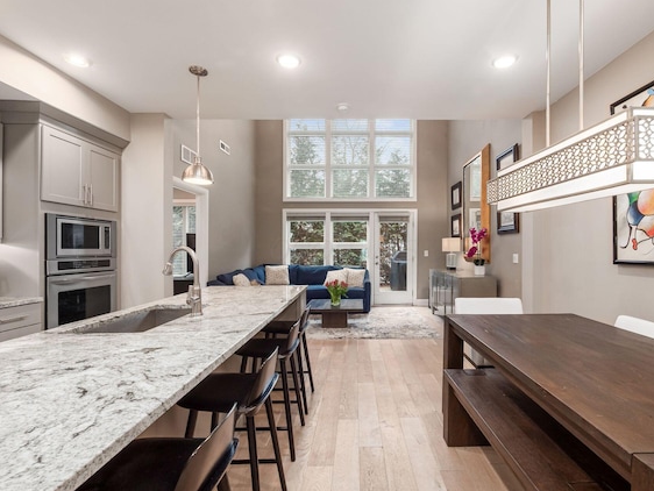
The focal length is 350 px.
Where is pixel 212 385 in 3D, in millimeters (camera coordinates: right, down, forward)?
(-520, 643, 1632)

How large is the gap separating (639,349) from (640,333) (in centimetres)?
48

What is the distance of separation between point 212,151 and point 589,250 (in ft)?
16.3

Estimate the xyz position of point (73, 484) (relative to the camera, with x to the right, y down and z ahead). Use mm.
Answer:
(-420, 400, 605)

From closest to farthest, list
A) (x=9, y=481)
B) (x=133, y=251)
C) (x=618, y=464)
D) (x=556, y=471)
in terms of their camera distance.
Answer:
1. (x=9, y=481)
2. (x=618, y=464)
3. (x=556, y=471)
4. (x=133, y=251)

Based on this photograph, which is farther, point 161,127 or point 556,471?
point 161,127

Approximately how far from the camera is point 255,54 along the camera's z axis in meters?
2.49

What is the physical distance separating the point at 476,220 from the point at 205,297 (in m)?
4.35

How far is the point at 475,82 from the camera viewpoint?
2812 millimetres

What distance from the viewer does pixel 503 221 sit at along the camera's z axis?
4.27m

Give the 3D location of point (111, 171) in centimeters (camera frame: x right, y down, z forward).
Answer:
(-207, -71, 351)

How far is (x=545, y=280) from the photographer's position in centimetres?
333

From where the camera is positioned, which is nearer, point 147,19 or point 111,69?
point 147,19

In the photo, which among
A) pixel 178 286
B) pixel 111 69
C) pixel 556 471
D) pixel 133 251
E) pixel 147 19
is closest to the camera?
pixel 556 471

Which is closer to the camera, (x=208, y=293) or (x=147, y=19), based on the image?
(x=147, y=19)

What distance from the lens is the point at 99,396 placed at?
91 cm

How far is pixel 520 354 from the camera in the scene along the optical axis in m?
1.50

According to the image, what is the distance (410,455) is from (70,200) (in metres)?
3.18

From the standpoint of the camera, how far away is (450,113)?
351 cm

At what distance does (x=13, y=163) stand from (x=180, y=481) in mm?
3033

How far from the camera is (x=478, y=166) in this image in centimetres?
528

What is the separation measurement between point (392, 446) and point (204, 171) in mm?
2371

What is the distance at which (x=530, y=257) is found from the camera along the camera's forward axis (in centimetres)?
346
